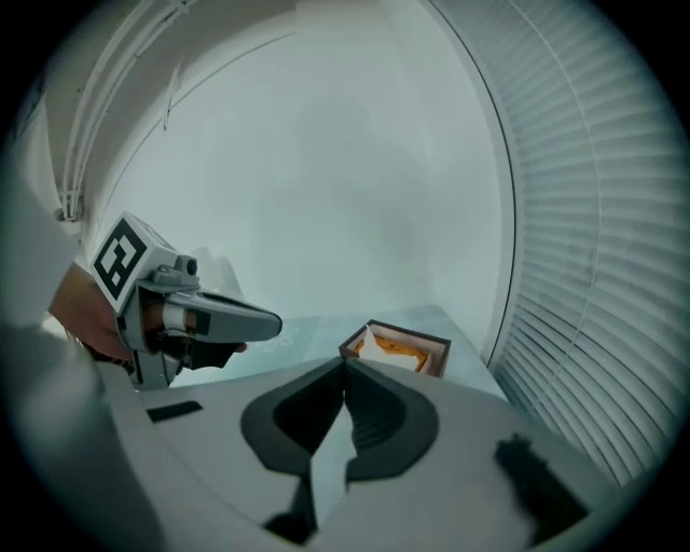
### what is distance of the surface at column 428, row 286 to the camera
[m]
0.572 m

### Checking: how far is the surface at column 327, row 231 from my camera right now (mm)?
547 mm

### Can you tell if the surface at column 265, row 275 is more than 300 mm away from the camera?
Yes

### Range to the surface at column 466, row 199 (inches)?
13.3 in

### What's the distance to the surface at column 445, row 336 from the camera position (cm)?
41.3 cm

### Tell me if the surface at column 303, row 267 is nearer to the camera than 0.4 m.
No

